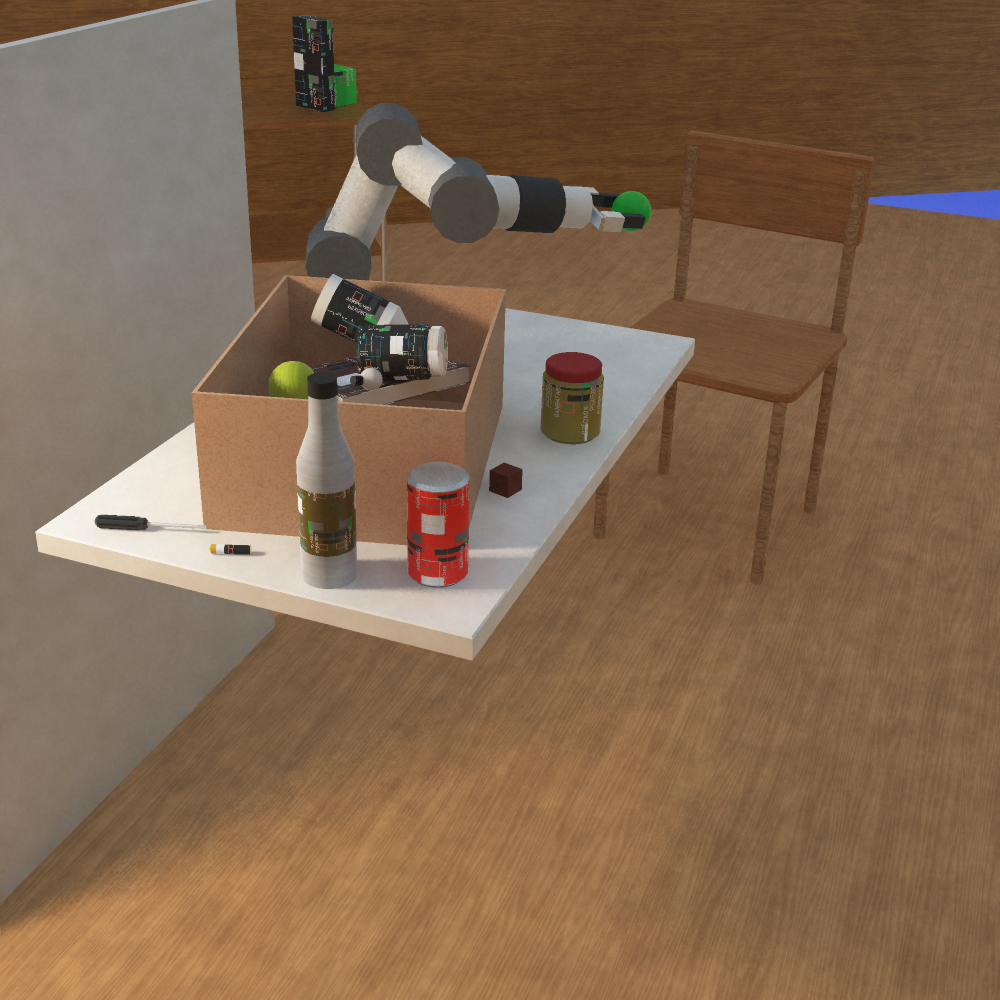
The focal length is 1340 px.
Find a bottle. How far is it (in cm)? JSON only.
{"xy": [352, 309], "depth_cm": 171.5}
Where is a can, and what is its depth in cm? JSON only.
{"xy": [438, 524], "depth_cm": 140.0}
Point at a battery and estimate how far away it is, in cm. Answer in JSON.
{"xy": [230, 549], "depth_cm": 148.5}
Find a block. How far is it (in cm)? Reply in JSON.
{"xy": [505, 480], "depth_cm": 161.6}
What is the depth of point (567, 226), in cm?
187.3
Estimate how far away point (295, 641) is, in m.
2.689
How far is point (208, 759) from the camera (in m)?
2.360
